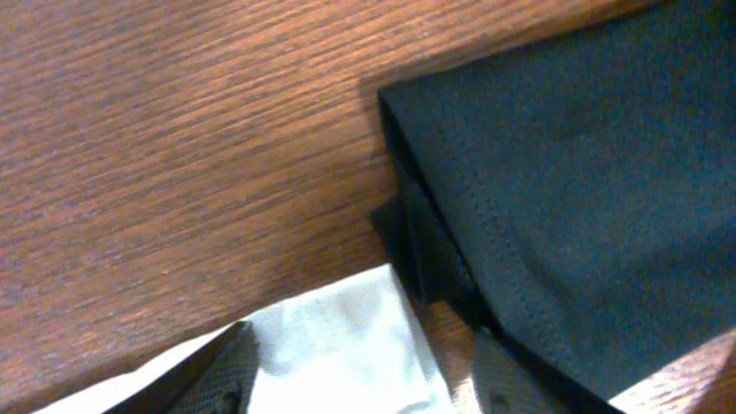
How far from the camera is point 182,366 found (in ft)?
0.225

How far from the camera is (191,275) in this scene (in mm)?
100

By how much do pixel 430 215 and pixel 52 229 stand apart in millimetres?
101

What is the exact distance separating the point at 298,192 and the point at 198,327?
0.149 feet

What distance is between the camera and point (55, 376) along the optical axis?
0.100 meters

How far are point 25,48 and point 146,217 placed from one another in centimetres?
5.5

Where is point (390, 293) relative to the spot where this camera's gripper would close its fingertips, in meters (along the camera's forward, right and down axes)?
(0.005, 0.007, -0.011)

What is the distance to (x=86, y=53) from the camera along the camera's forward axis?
99 mm

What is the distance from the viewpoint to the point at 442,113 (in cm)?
9.0

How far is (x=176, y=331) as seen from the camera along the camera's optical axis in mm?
100

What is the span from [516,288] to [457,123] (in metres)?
0.043

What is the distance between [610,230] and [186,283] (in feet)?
0.365

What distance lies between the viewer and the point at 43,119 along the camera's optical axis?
99 millimetres

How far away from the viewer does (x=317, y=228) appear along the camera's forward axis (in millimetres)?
100

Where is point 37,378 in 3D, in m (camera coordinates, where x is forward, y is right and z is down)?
(0.100, -0.088, 0.047)

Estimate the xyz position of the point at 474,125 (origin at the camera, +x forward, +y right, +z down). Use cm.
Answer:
(9.1, 2.7, -2.0)

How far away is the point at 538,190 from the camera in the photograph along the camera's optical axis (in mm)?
93

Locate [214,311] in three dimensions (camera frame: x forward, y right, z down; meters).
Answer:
(0.100, -0.040, 0.028)

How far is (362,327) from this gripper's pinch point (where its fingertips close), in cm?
0.6

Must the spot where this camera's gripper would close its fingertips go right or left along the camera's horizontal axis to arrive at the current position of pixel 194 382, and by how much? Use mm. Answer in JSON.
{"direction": "left", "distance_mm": 29}

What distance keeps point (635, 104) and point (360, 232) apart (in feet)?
0.255
